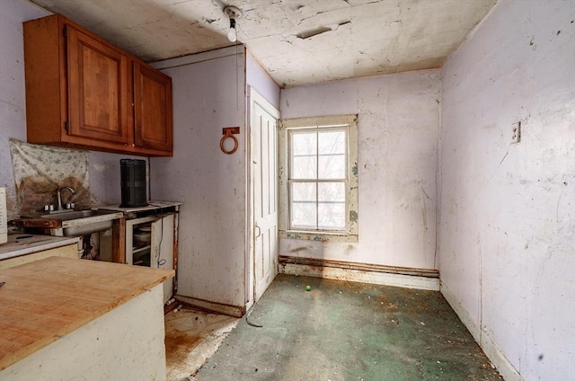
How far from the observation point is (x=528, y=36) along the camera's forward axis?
1388 millimetres

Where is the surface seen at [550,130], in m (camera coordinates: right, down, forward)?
(1.38, -0.31, 1.26)

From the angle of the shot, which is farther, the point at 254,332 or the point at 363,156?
the point at 363,156

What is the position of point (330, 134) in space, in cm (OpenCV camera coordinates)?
(55, -73, 312)

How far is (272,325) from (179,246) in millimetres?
1217

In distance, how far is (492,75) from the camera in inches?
68.4

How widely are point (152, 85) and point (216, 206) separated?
1283 mm

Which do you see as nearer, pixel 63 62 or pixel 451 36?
pixel 63 62

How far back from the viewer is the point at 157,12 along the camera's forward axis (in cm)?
179

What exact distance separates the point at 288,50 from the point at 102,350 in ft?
8.30

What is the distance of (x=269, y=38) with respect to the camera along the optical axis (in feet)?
6.99

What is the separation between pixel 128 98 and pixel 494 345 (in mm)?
3381

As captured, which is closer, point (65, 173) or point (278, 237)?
point (65, 173)

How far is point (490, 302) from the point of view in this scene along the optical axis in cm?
173

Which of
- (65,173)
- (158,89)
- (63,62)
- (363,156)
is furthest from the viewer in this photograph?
(363,156)

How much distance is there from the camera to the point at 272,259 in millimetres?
3020

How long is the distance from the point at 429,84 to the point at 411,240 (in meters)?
1.80

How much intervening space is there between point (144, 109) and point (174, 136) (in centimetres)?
37

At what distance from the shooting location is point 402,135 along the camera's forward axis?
9.32 feet

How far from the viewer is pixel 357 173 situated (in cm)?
298

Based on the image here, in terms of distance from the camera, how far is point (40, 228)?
62.8 inches

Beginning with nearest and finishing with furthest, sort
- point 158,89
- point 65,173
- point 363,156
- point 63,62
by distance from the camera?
point 63,62
point 65,173
point 158,89
point 363,156

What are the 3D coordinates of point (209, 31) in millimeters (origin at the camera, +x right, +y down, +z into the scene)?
(-658, -1343, 2033)
